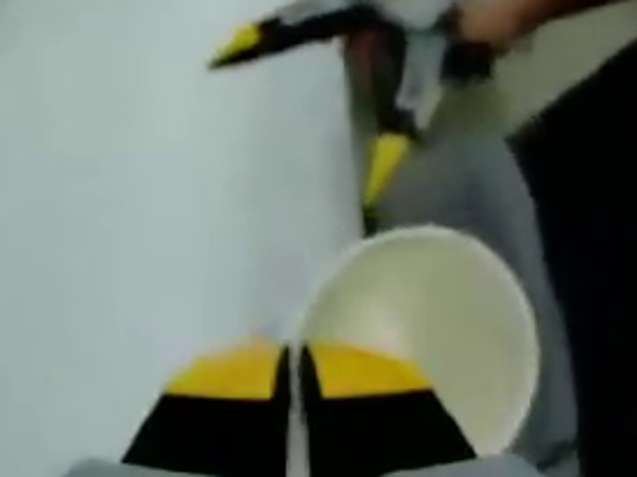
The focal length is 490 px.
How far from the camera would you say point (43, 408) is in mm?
401

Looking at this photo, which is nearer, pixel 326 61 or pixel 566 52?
pixel 326 61

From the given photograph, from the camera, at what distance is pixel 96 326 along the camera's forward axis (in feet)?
1.414

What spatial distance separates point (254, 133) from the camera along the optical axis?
0.506 m

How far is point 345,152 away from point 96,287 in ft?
0.949

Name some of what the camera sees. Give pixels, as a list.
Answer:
- white paper cup (431, 317)

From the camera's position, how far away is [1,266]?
423 millimetres

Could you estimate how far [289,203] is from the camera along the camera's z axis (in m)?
0.496

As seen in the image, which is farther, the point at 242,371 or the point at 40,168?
the point at 40,168

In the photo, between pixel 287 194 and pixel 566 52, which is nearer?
pixel 287 194

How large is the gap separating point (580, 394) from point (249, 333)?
296 millimetres

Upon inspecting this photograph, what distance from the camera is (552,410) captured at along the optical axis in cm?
34.9

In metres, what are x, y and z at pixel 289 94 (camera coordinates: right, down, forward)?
(-0.031, -0.157, 0.525)

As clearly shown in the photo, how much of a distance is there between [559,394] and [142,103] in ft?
1.594

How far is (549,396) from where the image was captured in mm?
352

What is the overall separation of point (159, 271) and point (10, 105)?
256mm

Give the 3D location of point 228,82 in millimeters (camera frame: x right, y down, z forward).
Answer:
(-98, -169, 516)

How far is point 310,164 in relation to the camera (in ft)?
1.674
